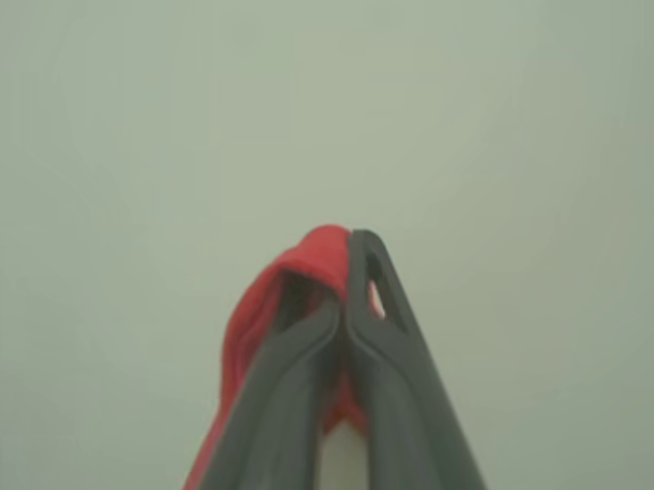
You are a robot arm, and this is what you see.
Prompt: Find the distance between the spot at column 336, row 93 and the camera. In inches, please. Tell me briefly.
Response: About 18.8 inches.

Prompt: Relative to the camera, is the spot at column 116, row 181 farther off than the spot at column 471, row 214? (Y/N)
Response: Y

Prompt: how much further back is the spot at column 91, row 479 compared to the spot at column 532, row 432
In inches, please. Tell me briefly.
Response: 4.2 inches farther.

Prompt: What's the camera depth reading for the spot at column 342, row 194 in inches? Tell me briefly.
Response: It's roughly 19.4 inches from the lens.

Prompt: Depth estimate for the spot at column 261, row 214, please. In inches, please. Tell me briefly.
Response: Looks like 20.5 inches.

